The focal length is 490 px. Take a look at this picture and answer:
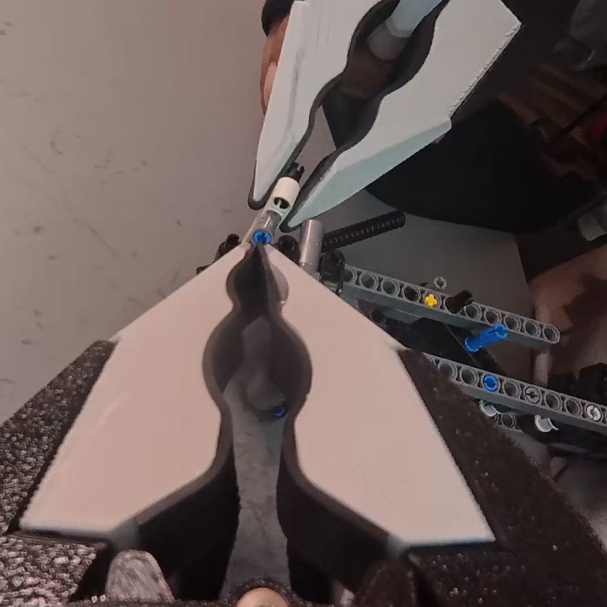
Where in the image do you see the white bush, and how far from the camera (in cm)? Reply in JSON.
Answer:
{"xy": [283, 193], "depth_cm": 15.5}

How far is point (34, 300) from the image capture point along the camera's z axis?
0.167 metres

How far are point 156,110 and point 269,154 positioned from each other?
0.114 m

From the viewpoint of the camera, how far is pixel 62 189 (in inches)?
7.63

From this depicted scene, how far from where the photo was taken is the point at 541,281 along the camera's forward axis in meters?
0.335

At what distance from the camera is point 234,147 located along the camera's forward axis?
25.5 cm

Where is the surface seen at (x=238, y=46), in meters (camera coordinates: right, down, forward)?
(-0.042, -0.159, 0.300)

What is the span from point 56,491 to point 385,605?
1.79 inches

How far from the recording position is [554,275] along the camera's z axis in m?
0.338

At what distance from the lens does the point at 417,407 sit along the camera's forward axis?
0.279 ft

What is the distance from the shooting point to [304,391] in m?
0.087

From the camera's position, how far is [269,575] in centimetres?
16.4

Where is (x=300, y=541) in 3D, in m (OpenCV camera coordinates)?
(-0.001, 0.036, 0.075)
